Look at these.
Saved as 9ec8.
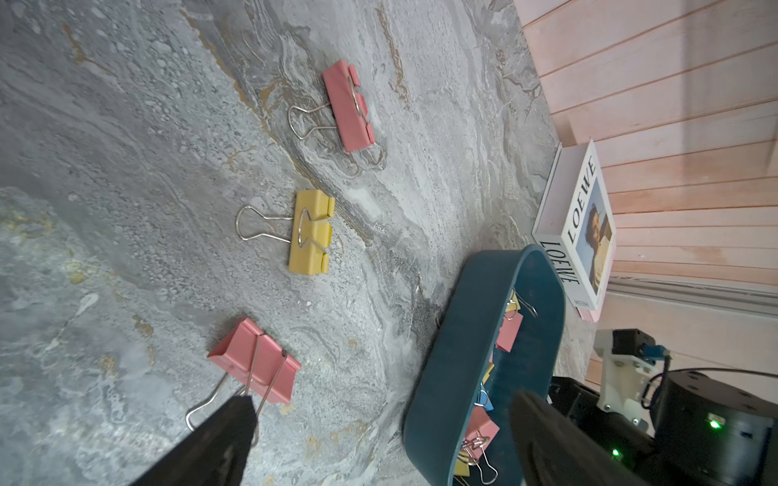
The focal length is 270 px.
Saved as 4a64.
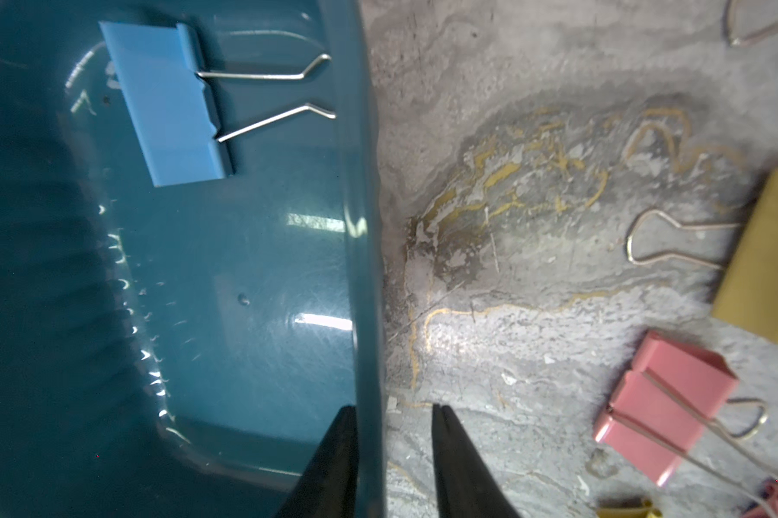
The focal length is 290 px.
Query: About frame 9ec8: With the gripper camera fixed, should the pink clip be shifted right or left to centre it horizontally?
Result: right
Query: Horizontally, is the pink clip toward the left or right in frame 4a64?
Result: right
